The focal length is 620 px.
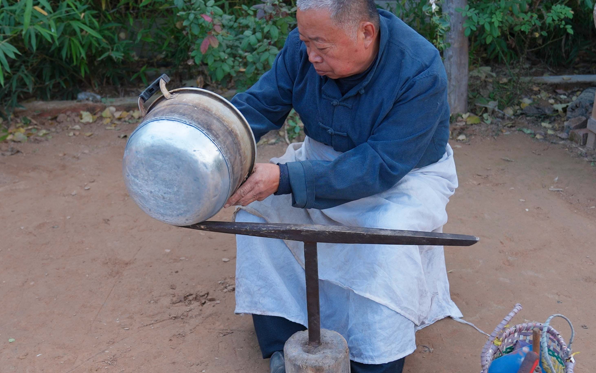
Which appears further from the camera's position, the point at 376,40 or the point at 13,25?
the point at 13,25

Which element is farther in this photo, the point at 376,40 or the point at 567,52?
the point at 567,52

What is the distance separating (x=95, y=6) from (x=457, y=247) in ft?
12.0

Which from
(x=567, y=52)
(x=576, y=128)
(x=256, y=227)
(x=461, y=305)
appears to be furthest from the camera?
(x=567, y=52)

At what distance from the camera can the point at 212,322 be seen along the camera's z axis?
2.85m

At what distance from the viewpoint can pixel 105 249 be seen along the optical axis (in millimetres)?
3457

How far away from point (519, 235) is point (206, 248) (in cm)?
173

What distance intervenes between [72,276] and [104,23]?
2749 mm

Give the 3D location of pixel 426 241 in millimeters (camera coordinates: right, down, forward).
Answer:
(384, 163, 1862)

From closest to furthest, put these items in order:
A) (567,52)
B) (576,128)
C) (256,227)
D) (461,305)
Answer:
(256,227) → (461,305) → (576,128) → (567,52)

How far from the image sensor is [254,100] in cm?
250

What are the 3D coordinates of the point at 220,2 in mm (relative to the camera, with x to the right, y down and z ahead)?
(-613, -1458, 4922)

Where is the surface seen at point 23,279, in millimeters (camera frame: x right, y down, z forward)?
(-1410, 475, 3204)

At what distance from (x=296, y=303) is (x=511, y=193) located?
6.53ft

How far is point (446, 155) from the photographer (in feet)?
8.30

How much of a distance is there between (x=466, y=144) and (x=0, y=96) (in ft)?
12.0

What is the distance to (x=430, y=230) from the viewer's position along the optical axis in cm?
231

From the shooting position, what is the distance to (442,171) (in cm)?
244

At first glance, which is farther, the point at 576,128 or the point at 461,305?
the point at 576,128

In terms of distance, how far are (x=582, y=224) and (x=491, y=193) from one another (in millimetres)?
566

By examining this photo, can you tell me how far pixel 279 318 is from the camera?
98.3 inches

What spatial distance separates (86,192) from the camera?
407 cm

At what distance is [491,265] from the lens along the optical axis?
3.20m
